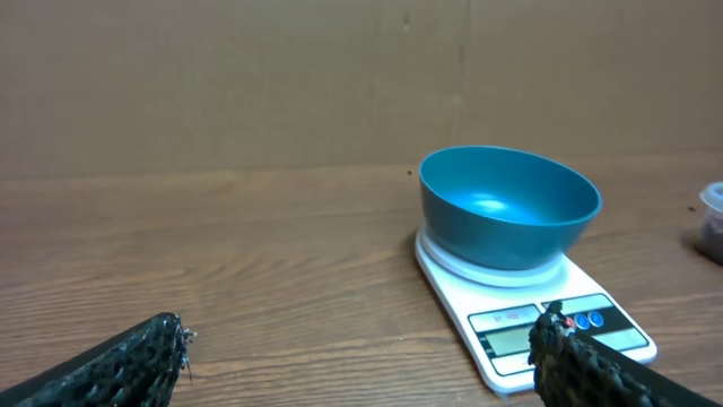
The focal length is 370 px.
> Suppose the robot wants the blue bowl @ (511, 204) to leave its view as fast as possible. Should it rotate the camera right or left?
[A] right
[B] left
[B] left
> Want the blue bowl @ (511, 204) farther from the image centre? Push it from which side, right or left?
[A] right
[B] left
[B] left
